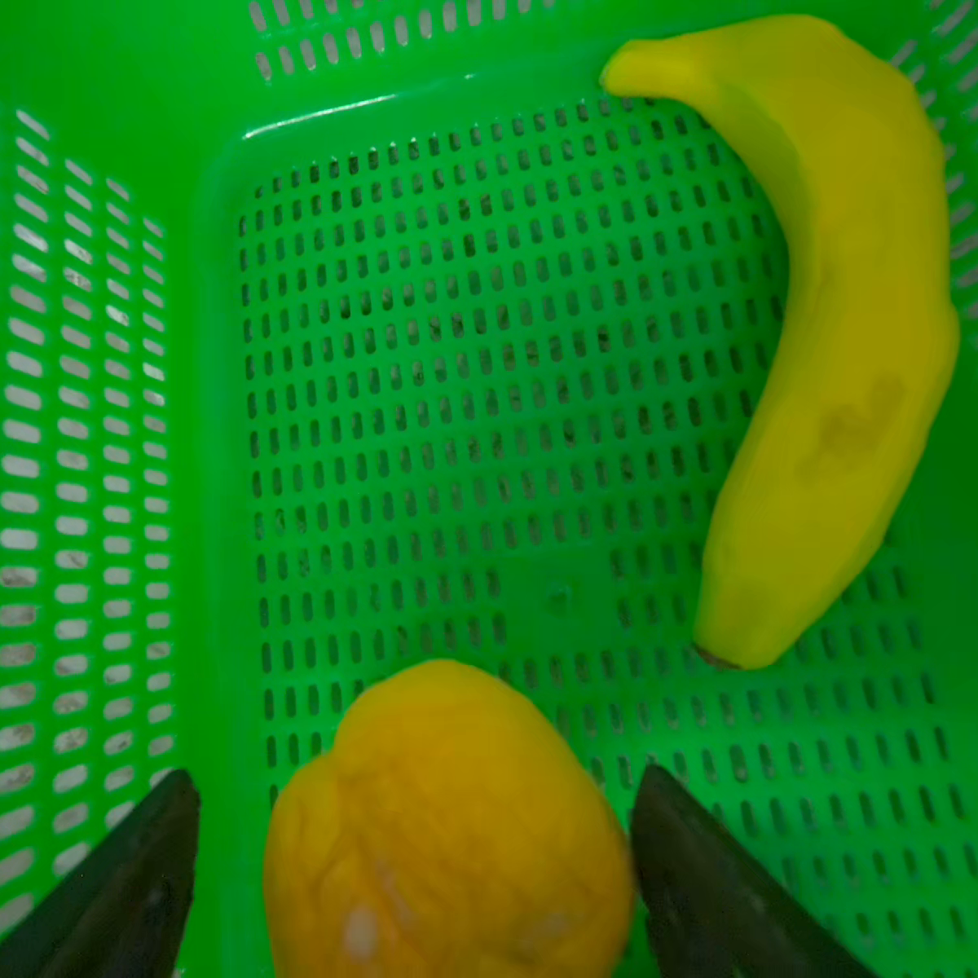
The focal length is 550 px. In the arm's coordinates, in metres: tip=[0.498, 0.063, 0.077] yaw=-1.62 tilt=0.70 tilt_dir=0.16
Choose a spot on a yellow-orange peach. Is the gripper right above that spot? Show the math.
Yellow-orange peach: at (442, 830)
Going straight down, the gripper lands at: (409, 796)
Error right in the image ≈ 0.008 m
Error up in the image ≈ 0.000 m
Image right, in the arm's axes = (cos(yaw), sin(yaw)) = (cos(-1.62), sin(-1.62)) = (-0.049, -0.999)
Image up, in the arm's axes = (-sin(yaw), cos(yaw)) = (0.999, -0.049)
Move = error right * image right + error up * image up = 0.008 * (-0.049, -0.999) + 0.000 * (0.999, -0.049) = (0.000, -0.008) m
Goal = tip + move = (0.498, 0.063) + (0.000, -0.008) = (0.498, 0.055) m
Distance to move = sqrt(0.000^2 + (-0.008)^2) = 0.008 m
Lined up (within 0.02 m)? 0.008 < 0.02, so yes
